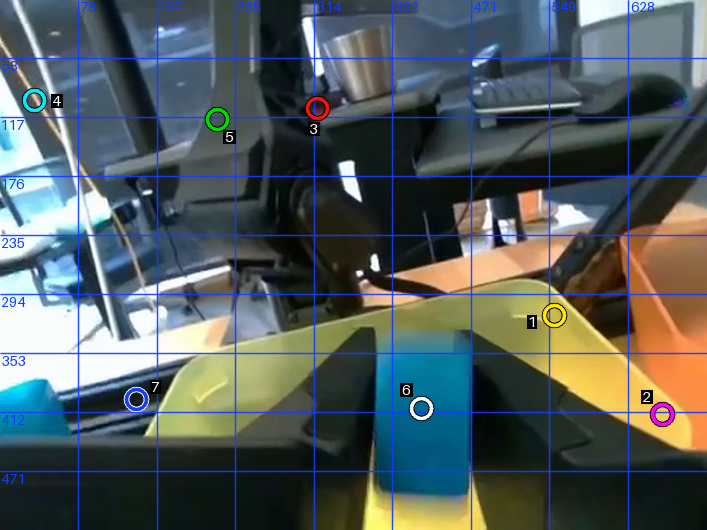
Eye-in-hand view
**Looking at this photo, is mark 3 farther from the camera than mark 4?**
nope

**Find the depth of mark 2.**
14.1 cm

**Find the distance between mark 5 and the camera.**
25.2 cm

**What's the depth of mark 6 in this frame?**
7.7 cm

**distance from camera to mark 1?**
21.6 cm

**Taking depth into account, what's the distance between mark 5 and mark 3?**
38.0 cm

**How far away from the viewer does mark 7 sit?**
32.5 cm

